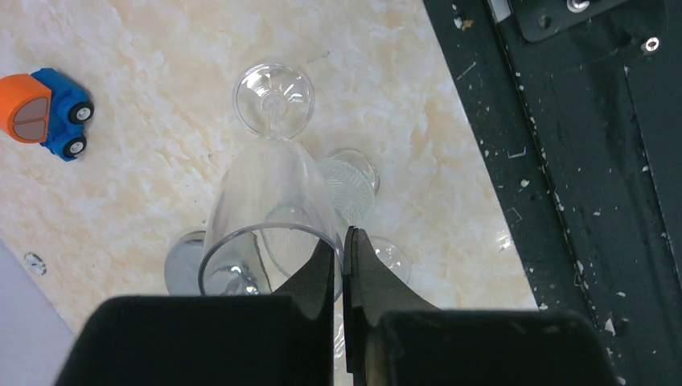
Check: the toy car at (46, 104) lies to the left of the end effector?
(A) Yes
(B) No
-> (A) Yes
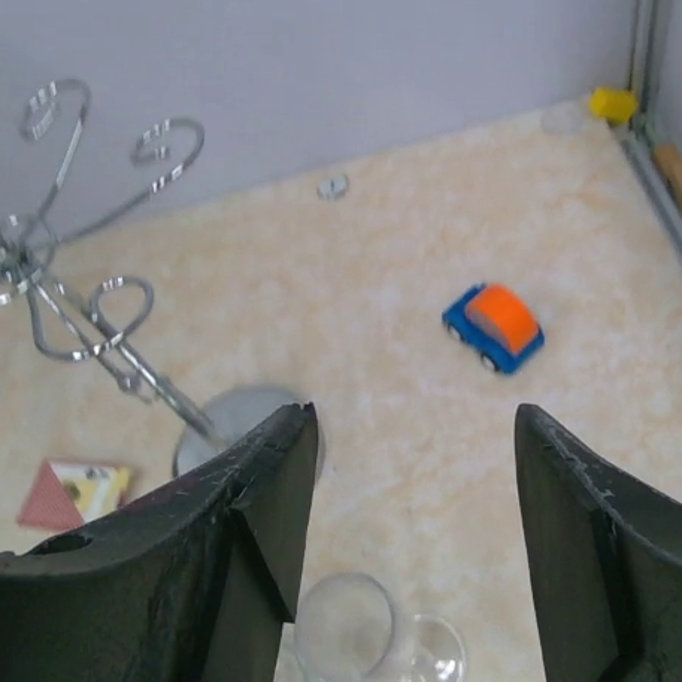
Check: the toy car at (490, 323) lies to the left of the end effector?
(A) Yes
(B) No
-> (B) No
